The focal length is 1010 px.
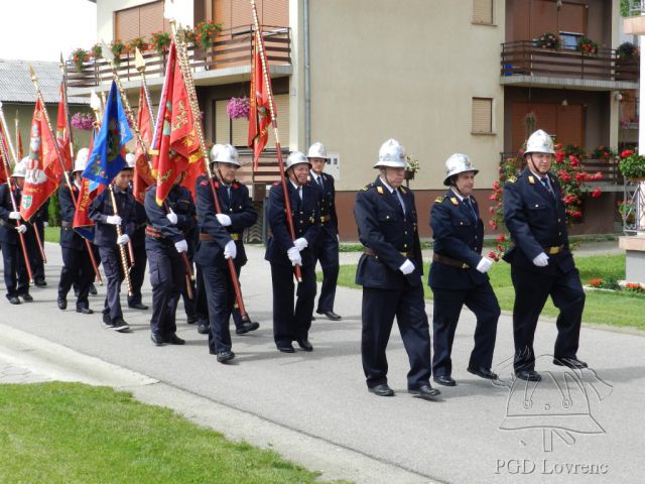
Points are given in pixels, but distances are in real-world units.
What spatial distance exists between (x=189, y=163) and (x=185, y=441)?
4.99 m

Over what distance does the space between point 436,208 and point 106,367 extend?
3565 mm

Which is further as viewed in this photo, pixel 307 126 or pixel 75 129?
pixel 75 129

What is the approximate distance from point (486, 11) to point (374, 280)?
22.2m

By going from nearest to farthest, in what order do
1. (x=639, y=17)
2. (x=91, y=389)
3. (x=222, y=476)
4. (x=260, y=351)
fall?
(x=222, y=476) → (x=91, y=389) → (x=260, y=351) → (x=639, y=17)

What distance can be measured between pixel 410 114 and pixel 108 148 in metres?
15.5

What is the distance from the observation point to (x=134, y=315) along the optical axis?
43.0 ft

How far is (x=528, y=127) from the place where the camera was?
97.5 feet

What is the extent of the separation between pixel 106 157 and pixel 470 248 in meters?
5.92

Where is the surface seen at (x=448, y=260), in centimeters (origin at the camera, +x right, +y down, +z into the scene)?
(105, 16, 839)

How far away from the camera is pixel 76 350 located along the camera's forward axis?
1051cm

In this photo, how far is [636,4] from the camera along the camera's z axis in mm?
29156

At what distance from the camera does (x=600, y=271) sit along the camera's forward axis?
1780 cm

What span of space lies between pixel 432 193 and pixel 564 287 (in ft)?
63.9

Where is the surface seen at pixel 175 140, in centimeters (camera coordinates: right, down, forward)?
(-157, -109, 1082)

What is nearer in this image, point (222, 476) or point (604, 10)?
point (222, 476)

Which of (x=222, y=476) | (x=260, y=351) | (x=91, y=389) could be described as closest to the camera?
(x=222, y=476)

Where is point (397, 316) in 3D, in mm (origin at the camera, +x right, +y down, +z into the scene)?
(604, 596, 8117)

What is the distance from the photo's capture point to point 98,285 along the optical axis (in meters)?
16.7

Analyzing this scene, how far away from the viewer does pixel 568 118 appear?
102ft

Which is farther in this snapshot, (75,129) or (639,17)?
(75,129)

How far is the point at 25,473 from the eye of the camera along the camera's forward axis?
5.63 meters

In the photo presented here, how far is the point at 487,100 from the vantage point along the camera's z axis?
28.8 metres
